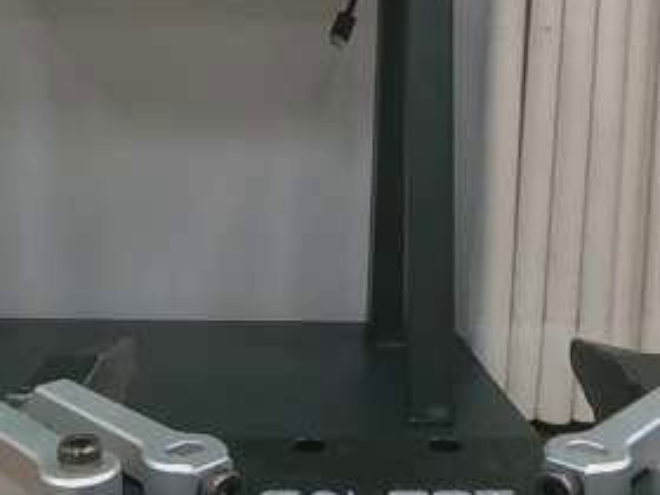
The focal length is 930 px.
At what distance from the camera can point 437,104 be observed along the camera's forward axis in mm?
792

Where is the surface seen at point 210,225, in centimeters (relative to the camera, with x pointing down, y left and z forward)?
(-2.7, 13.9, 107.8)

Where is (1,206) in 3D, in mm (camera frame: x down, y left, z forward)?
(-48, 379, 1056)

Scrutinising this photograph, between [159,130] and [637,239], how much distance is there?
53.5cm

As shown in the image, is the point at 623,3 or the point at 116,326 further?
the point at 116,326

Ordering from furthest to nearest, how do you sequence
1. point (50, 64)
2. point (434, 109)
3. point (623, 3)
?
point (50, 64) → point (623, 3) → point (434, 109)

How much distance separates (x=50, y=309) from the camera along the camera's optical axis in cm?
108.1

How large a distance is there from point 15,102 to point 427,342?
55.8cm

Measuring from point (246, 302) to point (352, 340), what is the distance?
150 mm

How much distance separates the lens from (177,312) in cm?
109.4

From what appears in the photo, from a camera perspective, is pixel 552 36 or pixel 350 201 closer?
pixel 552 36

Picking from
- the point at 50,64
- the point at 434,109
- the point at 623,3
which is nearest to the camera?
the point at 434,109

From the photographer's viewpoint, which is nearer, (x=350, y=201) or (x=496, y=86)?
(x=496, y=86)

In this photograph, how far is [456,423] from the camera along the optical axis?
31.59 inches

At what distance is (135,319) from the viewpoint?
1.067 meters

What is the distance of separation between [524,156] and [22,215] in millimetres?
568

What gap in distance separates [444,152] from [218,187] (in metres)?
0.357

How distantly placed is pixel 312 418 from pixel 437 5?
371mm

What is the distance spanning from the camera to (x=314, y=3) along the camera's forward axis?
1.033 metres

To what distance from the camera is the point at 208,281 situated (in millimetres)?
1091

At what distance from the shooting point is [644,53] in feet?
3.020

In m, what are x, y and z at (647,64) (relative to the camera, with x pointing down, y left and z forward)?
(-0.185, -0.320, 0.924)

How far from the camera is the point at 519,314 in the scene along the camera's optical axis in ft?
3.147
